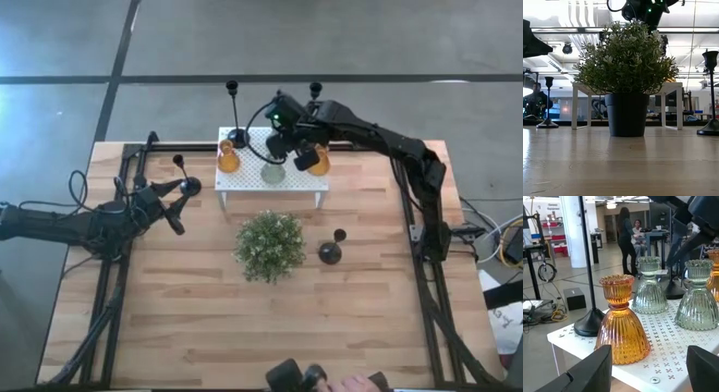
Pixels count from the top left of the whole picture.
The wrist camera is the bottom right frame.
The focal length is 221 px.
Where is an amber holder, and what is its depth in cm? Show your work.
Pixel: (622, 320)
Opposite edges: (605, 276), (626, 364)
Span in pixels = sqrt((626 - 605)^2 + (364 - 276)^2) = 90 px
True span: about 10.3 cm
Distance = focal length * true span / span in pixels = 221 * 10.3 / 90 = 25.3 cm
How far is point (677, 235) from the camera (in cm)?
34.4
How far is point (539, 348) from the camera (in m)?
2.310
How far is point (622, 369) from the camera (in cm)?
25.1
